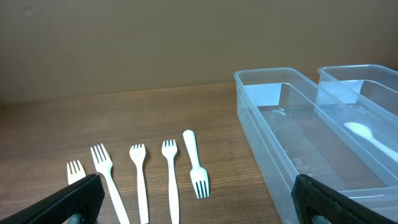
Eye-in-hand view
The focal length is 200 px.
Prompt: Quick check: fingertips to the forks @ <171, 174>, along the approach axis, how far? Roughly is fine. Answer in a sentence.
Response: Along the tool axis, the forks @ <171, 174> sits beyond the tool tip by 0.18m.

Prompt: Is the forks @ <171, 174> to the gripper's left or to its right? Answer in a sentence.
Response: To bring the tool in line with the forks @ <171, 174>, nudge it left.

